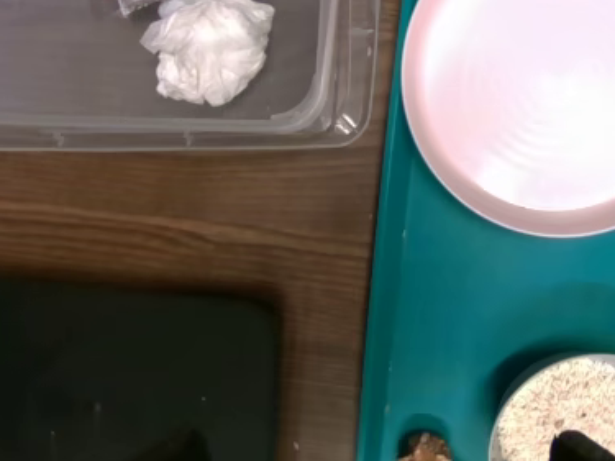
### Annotating this image, I draw a line starting at the white tissue and ending at the gripper. Does it head right or left?
right

### Which answer, right or left, is the mistaken side of the gripper where the white tissue sits in the camera view?
right

